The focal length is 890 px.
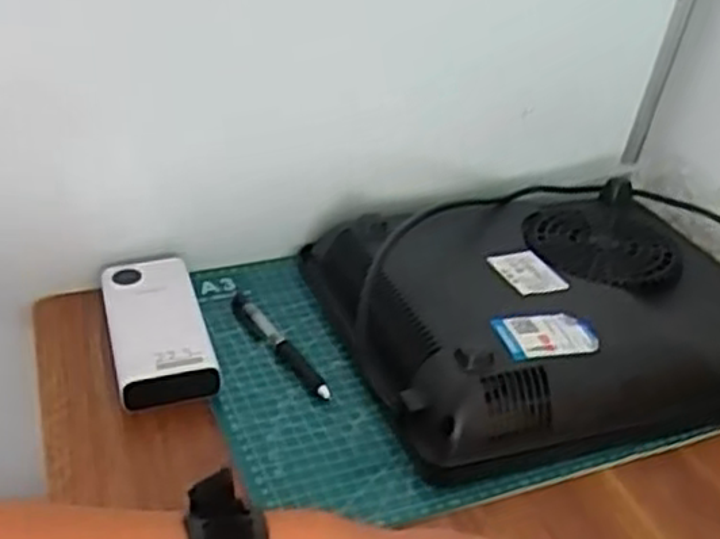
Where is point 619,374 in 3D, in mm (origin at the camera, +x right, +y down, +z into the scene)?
(175, 70, 611)

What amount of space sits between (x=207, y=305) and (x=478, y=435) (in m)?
0.250

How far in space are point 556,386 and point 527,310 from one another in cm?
7.5

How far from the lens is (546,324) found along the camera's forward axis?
625 mm

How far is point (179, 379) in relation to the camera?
59.5 cm

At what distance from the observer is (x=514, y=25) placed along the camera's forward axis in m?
0.670

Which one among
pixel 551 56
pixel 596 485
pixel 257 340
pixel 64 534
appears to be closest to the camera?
pixel 64 534

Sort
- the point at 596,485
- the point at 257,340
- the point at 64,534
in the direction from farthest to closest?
the point at 257,340 > the point at 596,485 > the point at 64,534

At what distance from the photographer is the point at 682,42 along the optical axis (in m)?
0.810

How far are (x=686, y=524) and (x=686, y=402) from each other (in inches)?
3.89

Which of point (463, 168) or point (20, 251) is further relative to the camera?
point (463, 168)

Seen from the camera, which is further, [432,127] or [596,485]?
[432,127]

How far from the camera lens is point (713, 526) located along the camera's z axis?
557 millimetres

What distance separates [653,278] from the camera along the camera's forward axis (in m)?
0.700

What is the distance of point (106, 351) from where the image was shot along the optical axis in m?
0.625

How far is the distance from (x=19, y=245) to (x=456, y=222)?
0.357 m

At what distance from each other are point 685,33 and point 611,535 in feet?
1.558

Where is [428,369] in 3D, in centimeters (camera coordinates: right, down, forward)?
(4.4, 6.4, 58.6)

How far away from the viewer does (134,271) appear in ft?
2.252

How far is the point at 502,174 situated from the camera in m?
0.829

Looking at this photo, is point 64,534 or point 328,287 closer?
point 64,534

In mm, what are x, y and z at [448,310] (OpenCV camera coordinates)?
(66, 30, 668)

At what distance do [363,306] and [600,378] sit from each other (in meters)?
0.165
